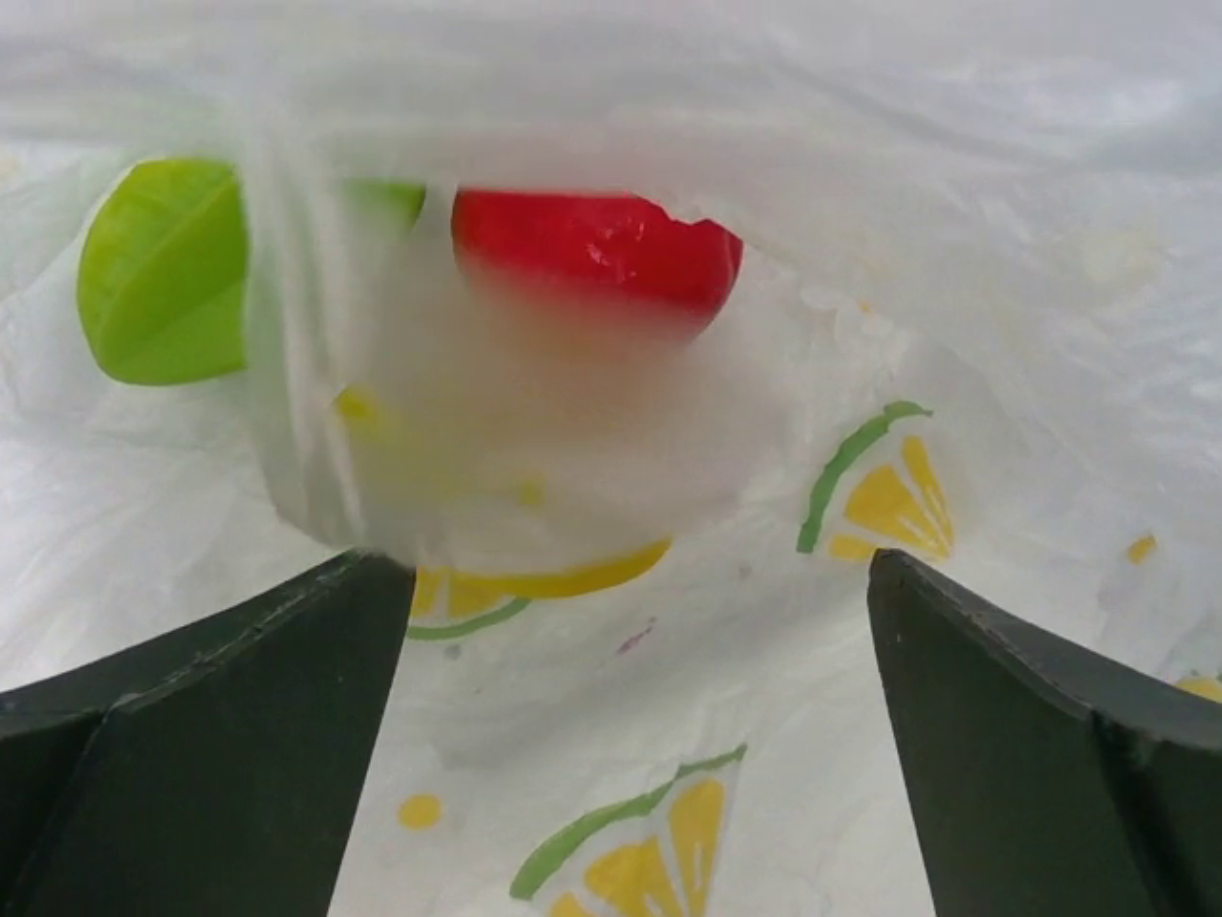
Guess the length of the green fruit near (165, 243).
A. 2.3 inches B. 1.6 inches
A
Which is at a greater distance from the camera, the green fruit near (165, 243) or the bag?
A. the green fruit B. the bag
B
